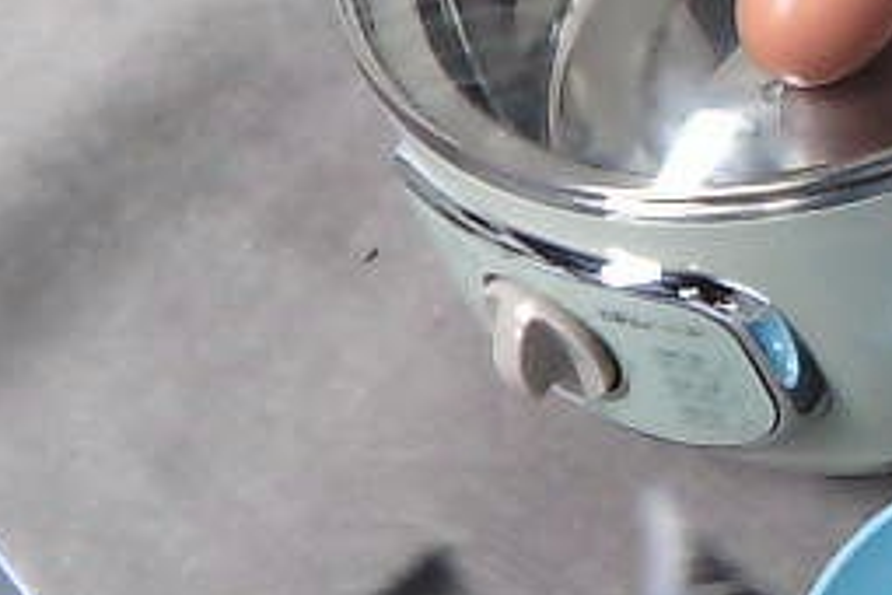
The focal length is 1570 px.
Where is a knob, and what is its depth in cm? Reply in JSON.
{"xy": [540, 348], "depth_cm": 36.8}
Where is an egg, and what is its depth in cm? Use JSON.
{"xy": [820, 5], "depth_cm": 40.3}
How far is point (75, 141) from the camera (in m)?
0.617
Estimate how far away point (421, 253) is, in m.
0.523
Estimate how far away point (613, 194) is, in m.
0.332
